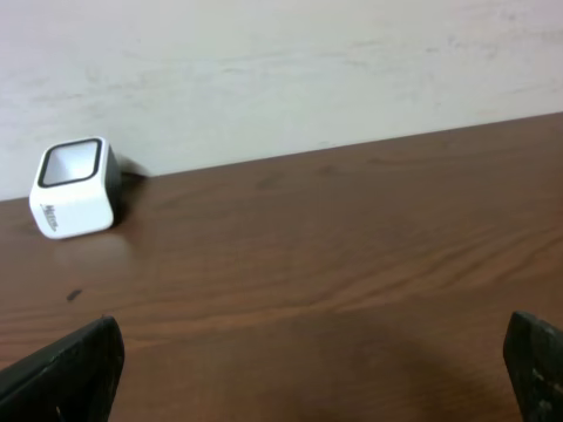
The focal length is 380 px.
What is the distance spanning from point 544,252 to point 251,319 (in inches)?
10.77

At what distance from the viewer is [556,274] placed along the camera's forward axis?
31.0 cm

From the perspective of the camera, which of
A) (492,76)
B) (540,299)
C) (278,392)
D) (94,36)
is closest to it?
(278,392)

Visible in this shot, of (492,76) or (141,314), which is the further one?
(492,76)

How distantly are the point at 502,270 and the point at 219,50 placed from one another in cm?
43.9

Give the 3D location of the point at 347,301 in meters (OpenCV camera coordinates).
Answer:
(0.057, 0.078, 0.325)

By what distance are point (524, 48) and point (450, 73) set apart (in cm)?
11.6

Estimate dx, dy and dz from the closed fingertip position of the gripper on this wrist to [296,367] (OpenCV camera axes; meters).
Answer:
(0.005, 0.080, 0.183)

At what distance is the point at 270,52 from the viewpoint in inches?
20.83

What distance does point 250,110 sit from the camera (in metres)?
0.569

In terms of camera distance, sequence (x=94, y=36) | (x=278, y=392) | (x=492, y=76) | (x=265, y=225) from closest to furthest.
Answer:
(x=278, y=392) < (x=265, y=225) < (x=94, y=36) < (x=492, y=76)

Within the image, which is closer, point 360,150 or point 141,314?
point 141,314

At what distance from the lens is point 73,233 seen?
485 millimetres

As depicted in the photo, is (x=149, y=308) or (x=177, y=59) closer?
(x=149, y=308)

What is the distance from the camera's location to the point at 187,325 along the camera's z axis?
331 millimetres

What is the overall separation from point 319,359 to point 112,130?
1.520 ft

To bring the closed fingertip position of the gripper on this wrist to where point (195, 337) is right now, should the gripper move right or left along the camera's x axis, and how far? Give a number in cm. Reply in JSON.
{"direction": "left", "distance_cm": 7.6}

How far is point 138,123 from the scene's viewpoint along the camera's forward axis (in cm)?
57.1

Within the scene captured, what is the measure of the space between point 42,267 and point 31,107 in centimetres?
25.1

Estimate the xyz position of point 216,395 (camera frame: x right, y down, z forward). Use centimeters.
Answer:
(-4.5, 12.9, 26.9)

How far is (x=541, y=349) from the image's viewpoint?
3.03 inches

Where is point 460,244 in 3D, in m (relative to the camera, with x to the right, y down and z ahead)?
(0.177, 0.033, 0.364)

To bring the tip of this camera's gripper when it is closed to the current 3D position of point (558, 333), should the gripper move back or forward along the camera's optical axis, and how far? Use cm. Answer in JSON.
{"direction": "back", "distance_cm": 2.0}

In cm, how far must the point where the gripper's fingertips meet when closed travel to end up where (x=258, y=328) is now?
23.1

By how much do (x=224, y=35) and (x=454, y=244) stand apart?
1.296ft

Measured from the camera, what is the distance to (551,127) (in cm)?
55.8

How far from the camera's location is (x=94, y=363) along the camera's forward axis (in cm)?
8.8
